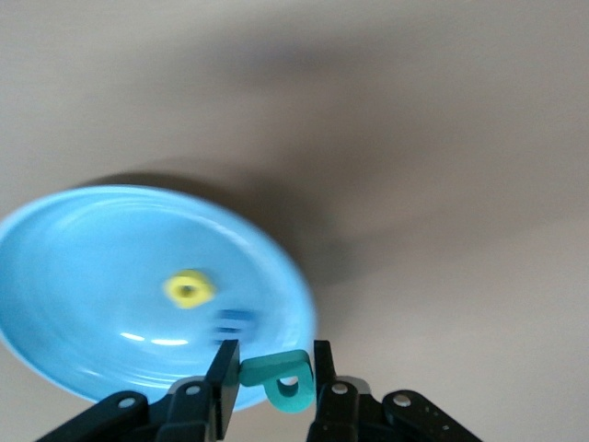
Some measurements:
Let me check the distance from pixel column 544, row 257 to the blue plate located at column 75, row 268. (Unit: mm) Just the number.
300
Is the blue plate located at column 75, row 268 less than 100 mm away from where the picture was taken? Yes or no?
No
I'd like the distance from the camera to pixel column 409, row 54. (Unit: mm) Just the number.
168
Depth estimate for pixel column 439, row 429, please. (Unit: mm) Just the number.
95
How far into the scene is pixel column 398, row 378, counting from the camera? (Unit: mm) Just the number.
285
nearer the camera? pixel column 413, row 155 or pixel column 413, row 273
pixel column 413, row 155
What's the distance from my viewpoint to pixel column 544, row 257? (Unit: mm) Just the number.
227
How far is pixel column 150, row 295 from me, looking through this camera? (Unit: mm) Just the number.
235
